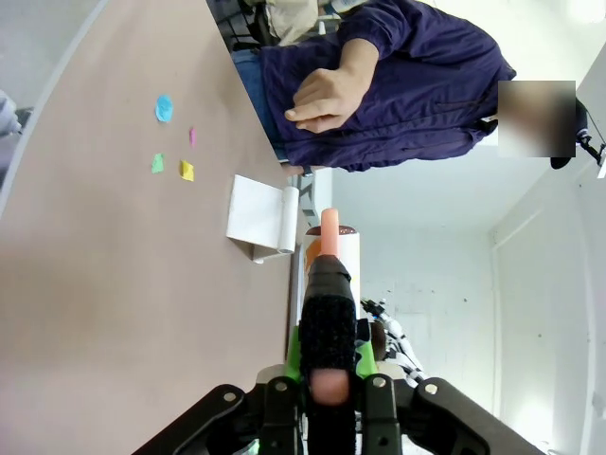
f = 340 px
Operator: At what distance from the camera does the point at (475, 363) appear? Use a full sentence.
Robot: Looking through the camera, the point at (475, 363) is about 3.129 m away.
Operator: How far off is the point at (249, 268) from whoever took this picture? Use a full sentence.
Robot: The camera is separated from the point at (249, 268) by 0.579 m.
Operator: Next: the point at (310, 383) or the point at (257, 136), which is closer to the camera? Use a full sentence.
Robot: Between the point at (310, 383) and the point at (257, 136), the lens is nearest to the point at (310, 383).
Operator: From this vantage point, how far off is the point at (397, 135)? Use a full sentence.
Robot: The point at (397, 135) appears at a camera distance of 0.855 m.
Operator: Given the point at (500, 166) and the point at (455, 253), return the one farther from the camera. Use a full sentence.
Robot: When the point at (500, 166) and the point at (455, 253) are compared by camera distance, the farther is the point at (455, 253).
Operator: Not the pixel distance, the real one: how far is the point at (475, 363) from the point at (397, 135)? Use a full sentence.
Robot: The segment joining the point at (475, 363) and the point at (397, 135) has a length of 3.212 m.
Operator: how far away is the point at (310, 383) from the point at (500, 166)
Use a full sentence.
Robot: Measured in 3D, the distance from the point at (500, 166) to the point at (310, 383) is 3.094 m.
Operator: need distance the point at (455, 253) to the point at (257, 136)
Use a full sentence.
Robot: The vector from the point at (455, 253) to the point at (257, 136) has a length of 3.451 m.
